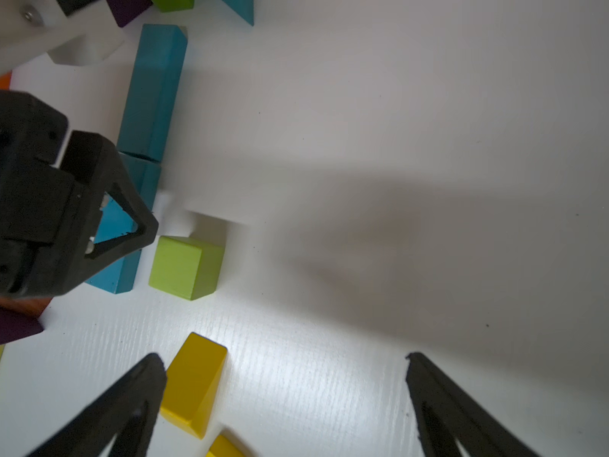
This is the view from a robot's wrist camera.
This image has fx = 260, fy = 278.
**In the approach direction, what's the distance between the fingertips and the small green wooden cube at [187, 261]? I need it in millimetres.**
about 64 millimetres

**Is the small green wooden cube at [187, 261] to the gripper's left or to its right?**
left

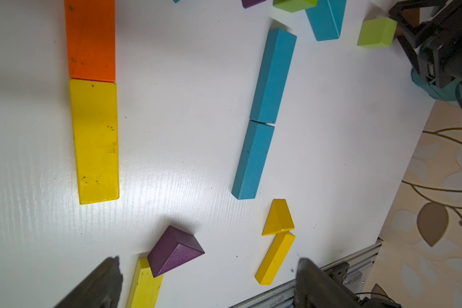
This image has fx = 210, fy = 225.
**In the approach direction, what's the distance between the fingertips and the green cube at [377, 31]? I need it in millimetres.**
about 250 millimetres

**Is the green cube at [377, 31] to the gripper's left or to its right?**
right

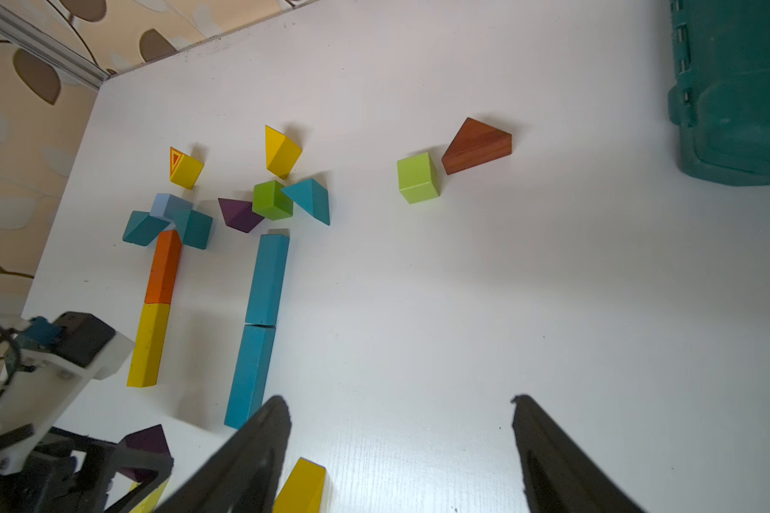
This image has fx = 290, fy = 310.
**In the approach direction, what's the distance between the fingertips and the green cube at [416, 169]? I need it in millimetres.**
about 199 millimetres

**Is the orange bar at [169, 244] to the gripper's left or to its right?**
left

